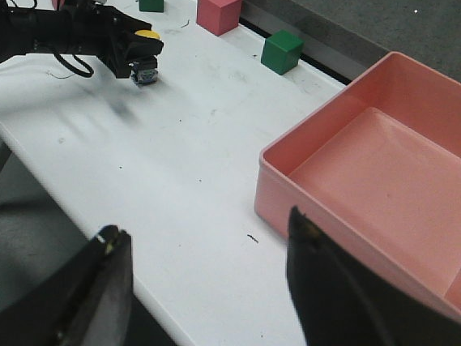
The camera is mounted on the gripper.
Of the green cube near (283, 46) and the pink bin, the more distant from the viewpoint is the green cube.
The true width of the green cube near (283, 46) is 6.5 centimetres.
